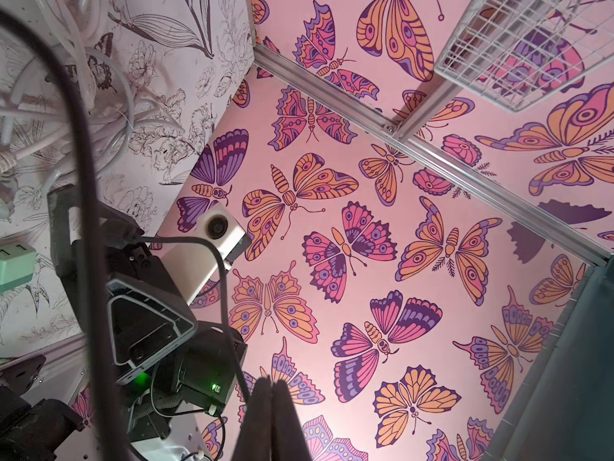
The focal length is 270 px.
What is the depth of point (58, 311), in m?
0.478
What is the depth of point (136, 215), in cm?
54.2
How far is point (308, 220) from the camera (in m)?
0.686
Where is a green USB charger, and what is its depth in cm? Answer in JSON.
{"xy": [10, 262], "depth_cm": 31.2}
